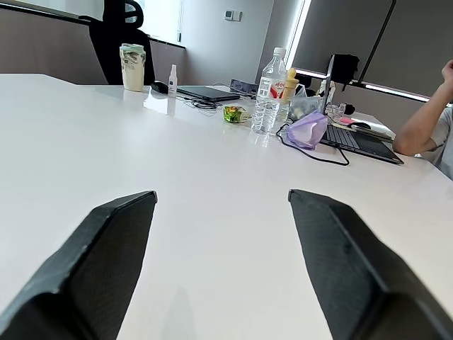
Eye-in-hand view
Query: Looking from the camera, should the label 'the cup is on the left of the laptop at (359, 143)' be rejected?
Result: no
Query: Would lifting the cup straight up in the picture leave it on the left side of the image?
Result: yes
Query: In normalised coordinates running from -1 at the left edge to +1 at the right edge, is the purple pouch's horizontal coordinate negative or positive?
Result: positive
